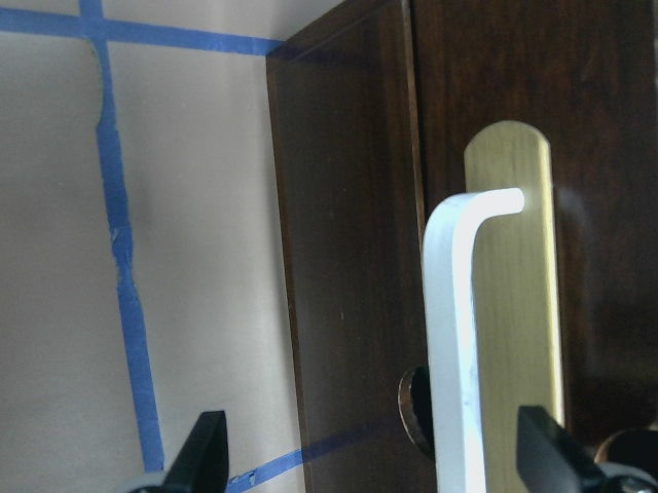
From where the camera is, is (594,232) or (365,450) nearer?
(594,232)

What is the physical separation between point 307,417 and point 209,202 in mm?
132

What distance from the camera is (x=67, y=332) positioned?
0.719 ft

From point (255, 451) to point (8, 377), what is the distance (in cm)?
13.5

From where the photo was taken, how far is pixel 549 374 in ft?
0.454

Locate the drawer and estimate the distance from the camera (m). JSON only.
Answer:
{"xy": [607, 154], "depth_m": 0.126}

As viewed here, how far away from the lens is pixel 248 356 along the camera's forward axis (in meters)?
0.273

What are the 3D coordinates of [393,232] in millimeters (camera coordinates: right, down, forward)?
(25, -5, 197)

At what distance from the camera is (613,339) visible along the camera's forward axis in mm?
131

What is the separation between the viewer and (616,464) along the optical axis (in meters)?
0.126

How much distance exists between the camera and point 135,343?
236 millimetres

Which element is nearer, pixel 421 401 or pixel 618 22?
pixel 618 22

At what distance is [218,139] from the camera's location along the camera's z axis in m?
0.257

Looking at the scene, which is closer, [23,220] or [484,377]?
[484,377]

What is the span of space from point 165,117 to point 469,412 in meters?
0.196

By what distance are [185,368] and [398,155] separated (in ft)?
0.520

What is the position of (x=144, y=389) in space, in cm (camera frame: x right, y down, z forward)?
(-9.5, 7.3, 23.9)

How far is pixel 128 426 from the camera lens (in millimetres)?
235
